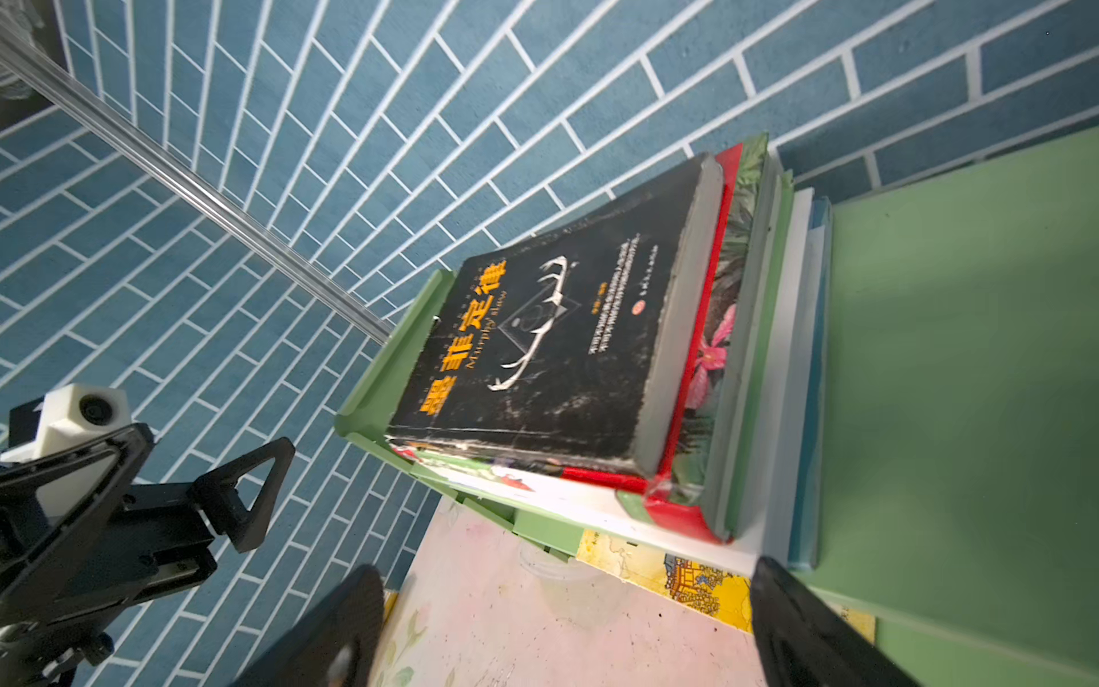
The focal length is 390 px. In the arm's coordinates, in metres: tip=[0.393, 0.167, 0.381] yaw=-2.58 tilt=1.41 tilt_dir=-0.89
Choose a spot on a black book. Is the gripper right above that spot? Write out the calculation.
Black book: at (547, 373)
Where the gripper would land: (709, 675)
Offset right in the image: about -0.015 m
Offset up in the image: about 0.098 m
Image right, in the arm's axes = (cos(yaw), sin(yaw)) = (cos(-2.58), sin(-2.58)) = (-0.846, -0.533)
Image up, in the arm's axes = (-sin(yaw), cos(yaw)) = (0.533, -0.846)
Move = offset right * image right + offset up * image up = -0.015 * (-0.846, -0.533) + 0.098 * (0.533, -0.846) = (0.065, -0.075) m
Goal = tip + move = (0.393, 0.167) + (0.065, -0.075) = (0.458, 0.092) m
Length of the move = sqrt(0.065^2 + (-0.075)^2) = 0.099 m
Lined up (within 0.02 m)? 0.099 >= 0.02, so no
